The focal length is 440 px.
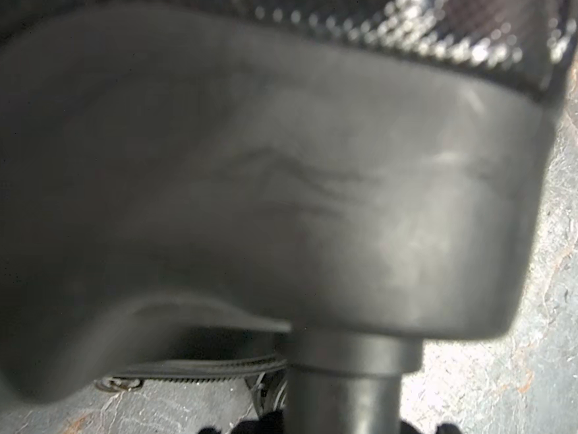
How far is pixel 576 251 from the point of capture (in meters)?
0.273

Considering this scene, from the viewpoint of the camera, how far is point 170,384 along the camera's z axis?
24.8 centimetres

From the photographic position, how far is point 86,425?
0.800 ft

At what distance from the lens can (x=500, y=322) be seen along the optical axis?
6.1 centimetres

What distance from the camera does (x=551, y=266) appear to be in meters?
0.271

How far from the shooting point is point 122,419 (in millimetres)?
245

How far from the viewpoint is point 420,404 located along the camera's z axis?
10.13 inches
